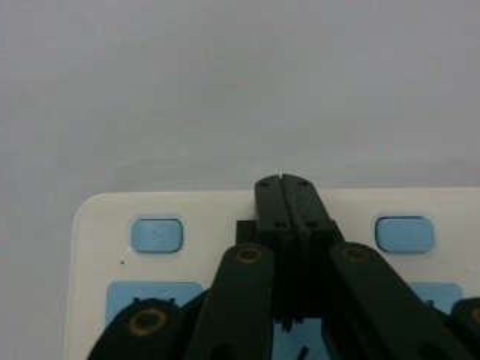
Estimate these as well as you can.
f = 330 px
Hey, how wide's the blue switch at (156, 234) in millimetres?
Around 11 millimeters
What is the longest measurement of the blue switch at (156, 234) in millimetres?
Around 18 millimeters
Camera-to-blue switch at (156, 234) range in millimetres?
Around 114 millimeters
